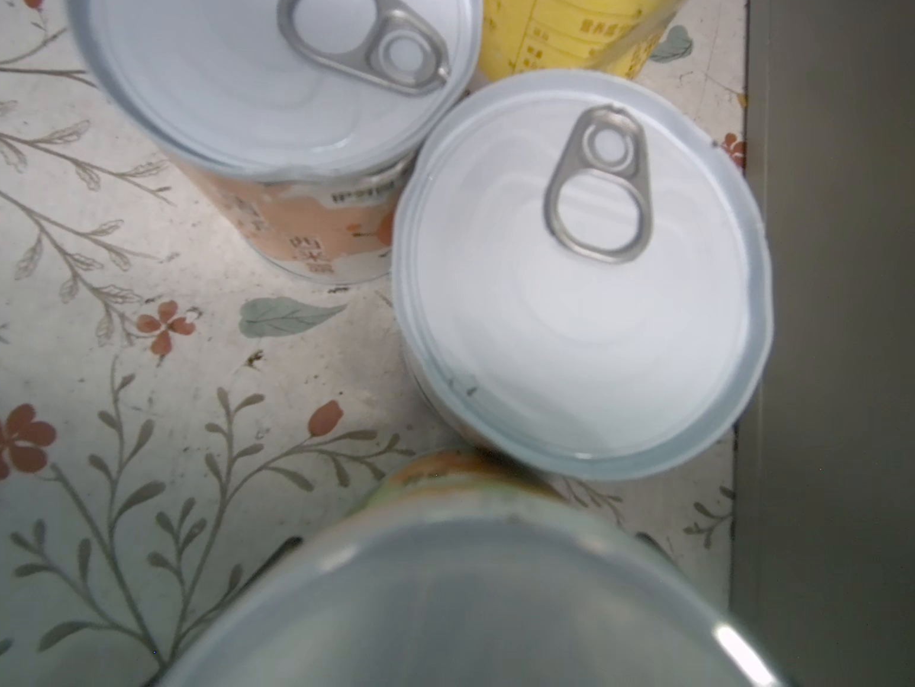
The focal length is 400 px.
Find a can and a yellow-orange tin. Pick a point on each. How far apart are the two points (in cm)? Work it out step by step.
Can: pixel (585, 268), depth ~ 7.7 cm
Yellow-orange tin: pixel (557, 22), depth ~ 9.7 cm
Gap across the image ~ 5.9 cm
Depth gap = 9.7 - 7.7 = 2.0 cm
Straight-line distance = sqrt(gap across the image**2 + depth gap**2) = sqrt(5.9**2 + 2.0**2) = 6.2 cm
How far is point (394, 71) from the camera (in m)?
0.079
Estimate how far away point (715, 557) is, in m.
0.131
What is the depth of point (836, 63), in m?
0.128
